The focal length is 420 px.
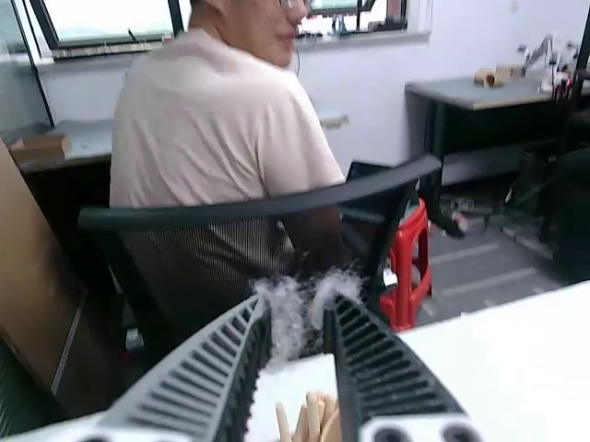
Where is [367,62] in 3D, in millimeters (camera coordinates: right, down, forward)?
(386, -859, 2243)

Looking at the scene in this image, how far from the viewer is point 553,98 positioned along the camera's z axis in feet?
6.599

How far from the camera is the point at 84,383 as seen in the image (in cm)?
133.0

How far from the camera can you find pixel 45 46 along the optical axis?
1.815 meters

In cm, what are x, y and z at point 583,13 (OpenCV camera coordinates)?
(170.8, -123.9, 244.5)

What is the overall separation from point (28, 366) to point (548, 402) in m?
1.134

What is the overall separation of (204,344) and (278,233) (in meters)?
0.505

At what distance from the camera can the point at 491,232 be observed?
90.12 inches

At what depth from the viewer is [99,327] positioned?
61.50 inches

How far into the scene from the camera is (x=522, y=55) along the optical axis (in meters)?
2.464

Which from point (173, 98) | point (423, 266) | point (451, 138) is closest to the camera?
point (173, 98)

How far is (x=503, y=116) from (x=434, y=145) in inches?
16.90

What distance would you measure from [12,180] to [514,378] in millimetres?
1305

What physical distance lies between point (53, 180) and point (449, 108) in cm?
193.3

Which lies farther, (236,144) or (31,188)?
(31,188)

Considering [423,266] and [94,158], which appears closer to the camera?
[94,158]

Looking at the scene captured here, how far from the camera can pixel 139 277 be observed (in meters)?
0.598

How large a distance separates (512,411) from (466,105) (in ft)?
5.847

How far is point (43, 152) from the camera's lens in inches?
54.88

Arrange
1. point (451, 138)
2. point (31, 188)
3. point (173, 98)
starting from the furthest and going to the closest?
1. point (451, 138)
2. point (31, 188)
3. point (173, 98)

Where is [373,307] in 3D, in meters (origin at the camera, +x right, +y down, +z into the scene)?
(0.163, 0.177, 0.865)

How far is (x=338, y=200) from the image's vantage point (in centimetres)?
56.0

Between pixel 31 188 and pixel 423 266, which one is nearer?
pixel 31 188
